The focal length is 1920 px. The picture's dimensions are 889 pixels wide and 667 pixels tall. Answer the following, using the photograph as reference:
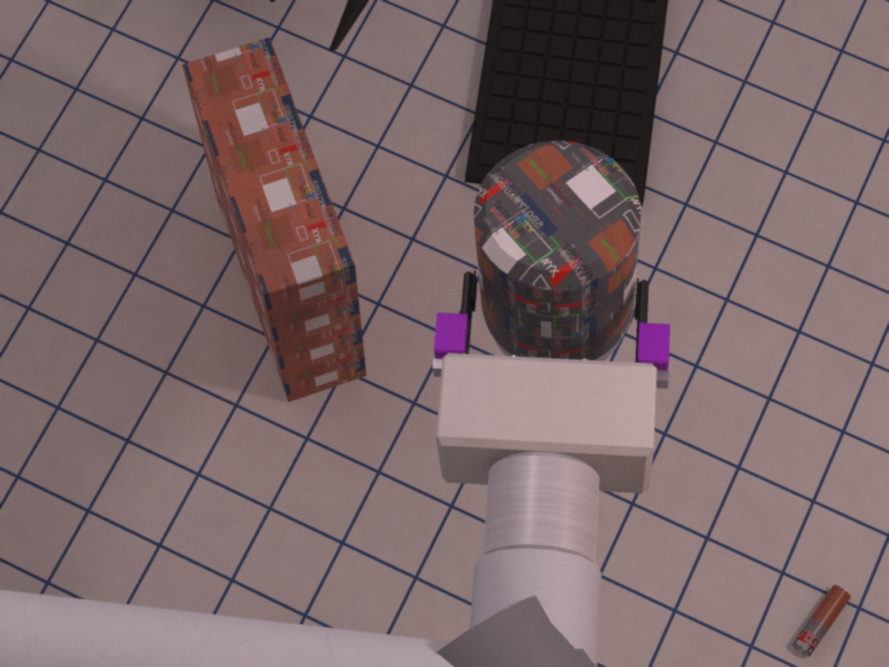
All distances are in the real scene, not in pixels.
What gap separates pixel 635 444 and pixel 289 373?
1.431 ft

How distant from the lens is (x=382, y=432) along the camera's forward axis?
1331mm

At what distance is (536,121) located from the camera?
1399 mm

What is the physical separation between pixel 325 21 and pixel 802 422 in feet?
1.518

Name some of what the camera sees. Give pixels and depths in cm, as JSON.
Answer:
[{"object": "battery", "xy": [821, 620], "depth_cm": 127.2}]

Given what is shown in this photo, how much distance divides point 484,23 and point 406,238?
185 millimetres

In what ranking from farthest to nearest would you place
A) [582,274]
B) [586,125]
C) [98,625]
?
[586,125]
[582,274]
[98,625]

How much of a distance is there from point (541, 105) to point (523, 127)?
0.077ft

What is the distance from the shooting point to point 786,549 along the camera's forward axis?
130.3 centimetres

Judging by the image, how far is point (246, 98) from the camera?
119.2 centimetres

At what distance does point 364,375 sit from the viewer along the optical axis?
4.404 feet

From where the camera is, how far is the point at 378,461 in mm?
1324

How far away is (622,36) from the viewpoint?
4.659 ft

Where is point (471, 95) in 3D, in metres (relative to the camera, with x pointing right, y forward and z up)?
(0.020, 1.422, 0.176)

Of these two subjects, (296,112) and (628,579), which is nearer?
(296,112)

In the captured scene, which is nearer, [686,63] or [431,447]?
[431,447]

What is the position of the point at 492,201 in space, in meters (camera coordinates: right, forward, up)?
(0.023, 0.917, 0.063)

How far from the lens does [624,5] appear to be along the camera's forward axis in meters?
1.429
